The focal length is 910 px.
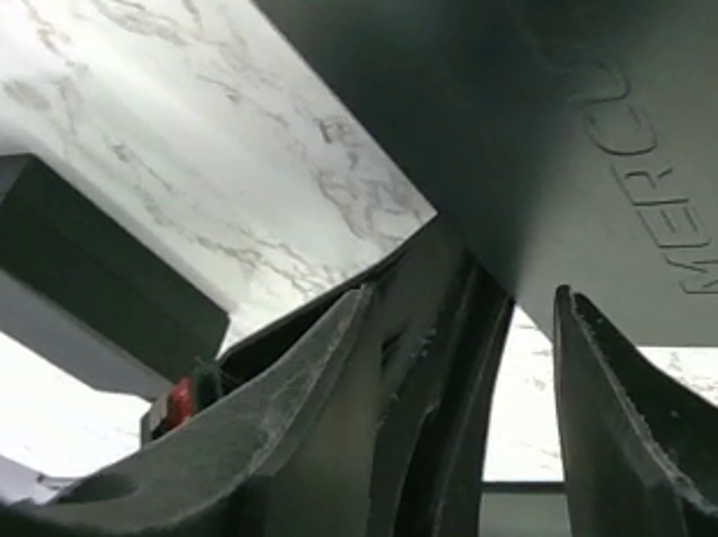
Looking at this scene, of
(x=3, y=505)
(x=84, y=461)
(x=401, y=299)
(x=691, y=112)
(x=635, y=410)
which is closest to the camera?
(x=3, y=505)

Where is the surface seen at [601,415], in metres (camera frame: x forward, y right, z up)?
(0.093, 0.025, -0.015)

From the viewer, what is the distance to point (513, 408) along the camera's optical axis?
1.161ft

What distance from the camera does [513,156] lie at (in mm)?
166

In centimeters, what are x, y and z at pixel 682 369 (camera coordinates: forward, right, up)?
(27.7, 10.1, -3.2)

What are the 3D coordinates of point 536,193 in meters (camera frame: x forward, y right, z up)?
(0.175, 0.035, 0.015)

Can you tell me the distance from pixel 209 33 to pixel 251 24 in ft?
0.04

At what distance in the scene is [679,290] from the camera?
7.40 inches

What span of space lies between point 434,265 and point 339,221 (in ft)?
0.20

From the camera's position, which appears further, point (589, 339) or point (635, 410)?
point (589, 339)

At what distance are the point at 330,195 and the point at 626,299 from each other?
92 millimetres

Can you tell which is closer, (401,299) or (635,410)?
(635,410)

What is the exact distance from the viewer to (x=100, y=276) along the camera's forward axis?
31.7 centimetres

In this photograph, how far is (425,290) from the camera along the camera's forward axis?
21.1cm

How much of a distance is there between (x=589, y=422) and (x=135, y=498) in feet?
0.16

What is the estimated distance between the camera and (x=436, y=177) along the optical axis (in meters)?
0.18

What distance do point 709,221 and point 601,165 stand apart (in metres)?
0.02

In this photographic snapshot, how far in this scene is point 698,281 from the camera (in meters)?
0.18

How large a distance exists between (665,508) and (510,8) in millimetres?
89

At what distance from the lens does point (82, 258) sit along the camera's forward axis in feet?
1.02

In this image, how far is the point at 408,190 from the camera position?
239mm

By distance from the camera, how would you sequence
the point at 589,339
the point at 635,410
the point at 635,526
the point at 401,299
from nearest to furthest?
the point at 635,526
the point at 635,410
the point at 589,339
the point at 401,299

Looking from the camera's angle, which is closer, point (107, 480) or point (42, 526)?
point (42, 526)
